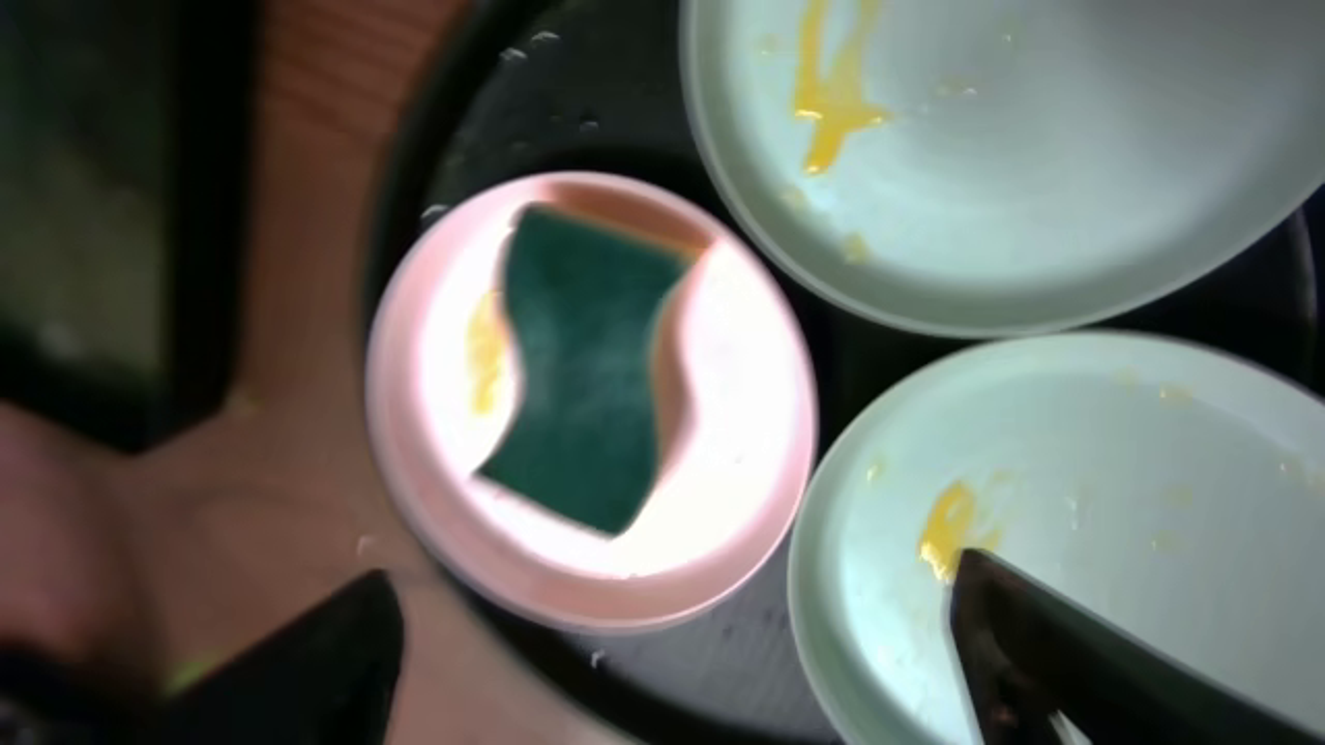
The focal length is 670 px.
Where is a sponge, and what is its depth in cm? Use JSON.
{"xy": [591, 278], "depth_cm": 23.7}
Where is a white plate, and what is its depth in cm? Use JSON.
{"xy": [1133, 452], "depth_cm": 22.1}
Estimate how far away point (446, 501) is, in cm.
30.6
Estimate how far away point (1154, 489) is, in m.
0.223
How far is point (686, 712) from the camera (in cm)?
30.6
